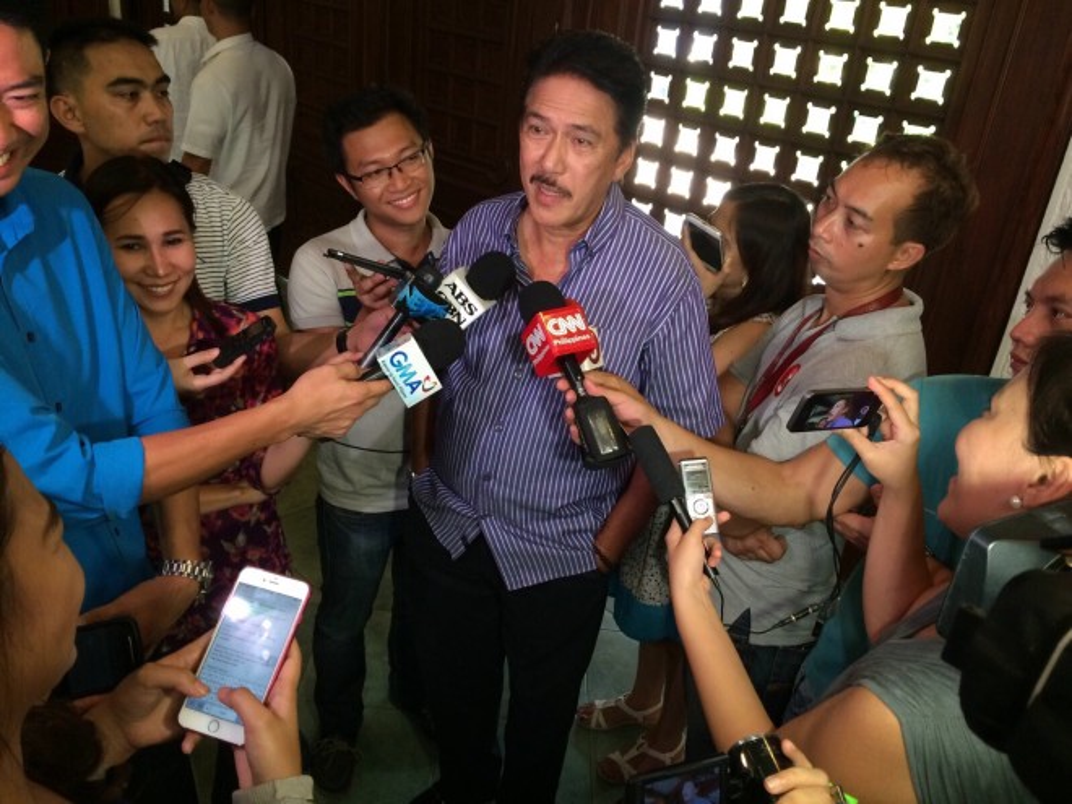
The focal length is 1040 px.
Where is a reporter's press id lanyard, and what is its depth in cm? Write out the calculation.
Pixel: (799, 350)
Edges: (736, 432), (899, 288)
Span in the image = √((899 - 736)² + (432 - 288)²) = 217 px
Real span ≈ 33.5 cm
Distance from the camera = focal length · real span / span in the image = 1040 · 33.5 / 217 = 160.6 cm
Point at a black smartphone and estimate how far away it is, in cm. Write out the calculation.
Pixel: (835, 410)
Edges: (790, 419), (879, 402)
Span in the image = √((879 - 790)² + (419 - 402)²) = 91 px
Real span ≈ 11.0 cm
Distance from the camera = focal length · real span / span in the image = 1040 · 11.0 / 91 = 125.7 cm
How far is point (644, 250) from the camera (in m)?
1.472
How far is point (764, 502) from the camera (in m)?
1.420
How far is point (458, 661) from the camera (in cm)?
163.6
